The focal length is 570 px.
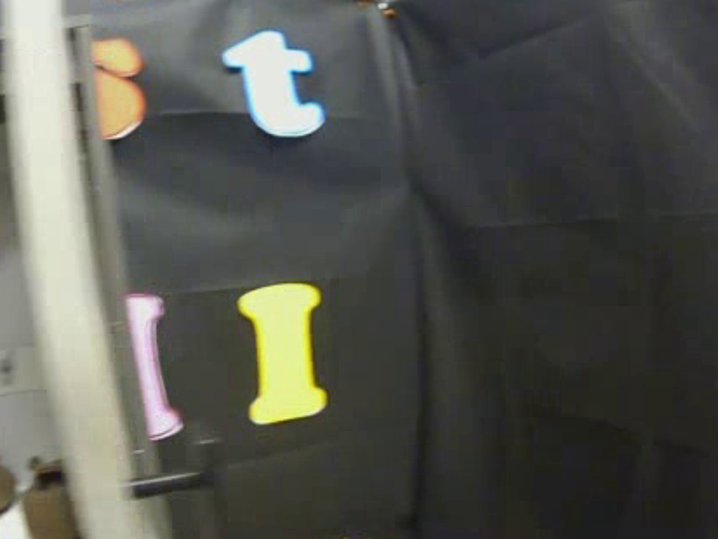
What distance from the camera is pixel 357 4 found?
1.25 metres

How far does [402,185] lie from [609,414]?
694 mm

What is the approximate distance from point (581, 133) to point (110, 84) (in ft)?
2.82

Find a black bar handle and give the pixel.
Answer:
(199, 536)

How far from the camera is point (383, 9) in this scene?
125.7 cm

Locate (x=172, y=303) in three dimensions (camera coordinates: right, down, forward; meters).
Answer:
(-0.347, 0.072, 1.028)

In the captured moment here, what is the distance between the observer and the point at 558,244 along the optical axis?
38.18 inches

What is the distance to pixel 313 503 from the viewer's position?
1161 millimetres

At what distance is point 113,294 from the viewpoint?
1.513 ft

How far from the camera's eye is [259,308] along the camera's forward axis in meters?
1.11

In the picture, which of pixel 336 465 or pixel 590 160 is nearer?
pixel 590 160

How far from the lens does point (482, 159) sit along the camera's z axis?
1.09 m

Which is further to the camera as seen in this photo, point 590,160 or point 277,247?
point 277,247

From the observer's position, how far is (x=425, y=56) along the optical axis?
3.806ft

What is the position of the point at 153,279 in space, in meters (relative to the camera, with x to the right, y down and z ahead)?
(-0.379, 0.018, 1.012)

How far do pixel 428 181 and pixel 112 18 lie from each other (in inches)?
30.33

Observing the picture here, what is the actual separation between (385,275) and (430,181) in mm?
254
